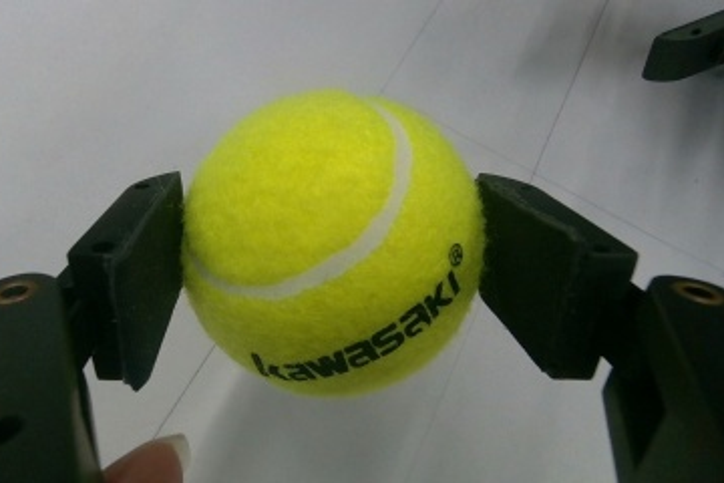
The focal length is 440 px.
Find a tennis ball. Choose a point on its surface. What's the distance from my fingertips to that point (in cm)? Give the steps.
Where the fingertips would meet: at (319, 222), depth ≈ 10.8 cm
Tennis ball: at (332, 246), depth ≈ 6.3 cm
Ahead = object depth − fingertip depth = 6.3 − 10.8 = -4.5 cm
Right of the fingertips ≈ 0.0 cm
Down from the fingertips ≈ 0.5 cm
Straight-line distance = √(ahead² + right² + down²) = √((-4.5)² + 0.0² + 0.5²) = 4.5 cm
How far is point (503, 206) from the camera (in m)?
0.09
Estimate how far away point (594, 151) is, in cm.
24.3
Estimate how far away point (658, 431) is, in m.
0.06
